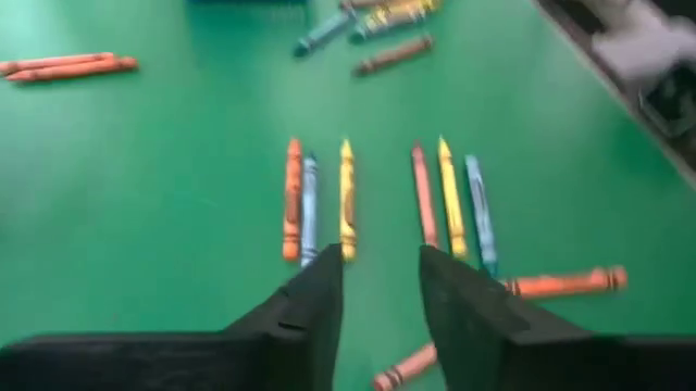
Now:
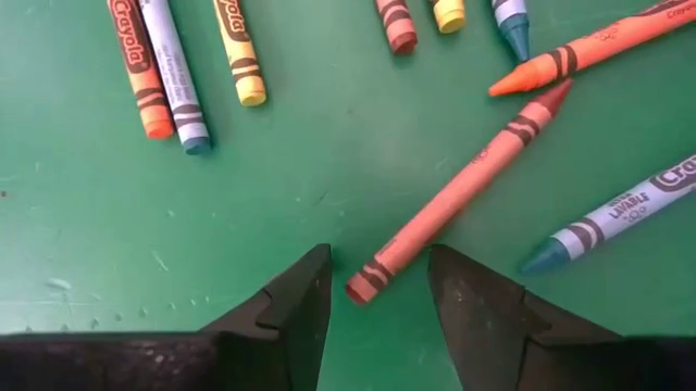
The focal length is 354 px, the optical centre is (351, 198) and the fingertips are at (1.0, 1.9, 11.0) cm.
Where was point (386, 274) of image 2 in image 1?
[400, 379]
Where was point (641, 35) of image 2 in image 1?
[549, 289]
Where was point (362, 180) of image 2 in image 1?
[395, 319]
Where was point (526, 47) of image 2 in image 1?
[495, 275]
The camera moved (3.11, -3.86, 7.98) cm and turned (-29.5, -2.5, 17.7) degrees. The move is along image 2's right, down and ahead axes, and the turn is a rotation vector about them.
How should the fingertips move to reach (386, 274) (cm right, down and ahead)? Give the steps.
In image 1: (400, 379)
Lens distortion: small
Corrected for the turn = (400, 379) rotated by (29.5, 2.5, -17.7) degrees = (432, 163)
Parallax in y = 163 − 274 = -111 px
Pixels from centre = 163 − 198 = -35 px
Depth = (focal length × move down − pixels from centre × move ahead) / parallax = (354 × (-3.86) − (-35) × 7.98) / (-111) = (-1366.44 − (-279.3)) / (-111) = -1087.14 / (-111) = 9.8 cm
Right of the camera = (x − centre x) × depth / focal length = (386 − 351) × 9.8 / 354 = 1.0 cm
Down from the camera = (y − centre y) × depth / focal length = (274 − 198) × 9.8 / 354 = 2.1 cm
From the fingertips = (right, down, depth) − fingertips = (1.0, 2.1, 9.8) − (1.0, 1.9, 11.0) = (0.0, 0.2, -1.2) cm
Between the fingers? yes
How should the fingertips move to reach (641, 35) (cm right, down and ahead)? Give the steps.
In image 1: (549, 289)
Lens distortion: small
Corrected for the turn = (549, 289) rotated by (29.5, 2.5, -17.7) degrees = (570, 32)
Parallax in x = 570 − 641 = -71 px
Pixels from centre = 570 − 351 = 219 px
Depth = (focal length × move right − pixels from centre × move ahead) / parallax = (354 × 3.11 − 219 × 7.98) / (-71) = (1100.94 − 1747.62) / (-71) = -646.68 / (-71) = 9.1 cm
Right of the camera = (x − centre x) × depth / focal length = (641 − 351) × 9.1 / 354 = 7.5 cm
Down from the camera = (y − centre y) × depth / focal length = (35 − 198) × 9.1 / 354 = -4.2 cm
From the fingertips = (right, down, depth) − fingertips = (7.5, -4.2, 9.1) − (1.0, 1.9, 11.0) = (6.5, -6.1, -1.9) cm
Between the fingers? no
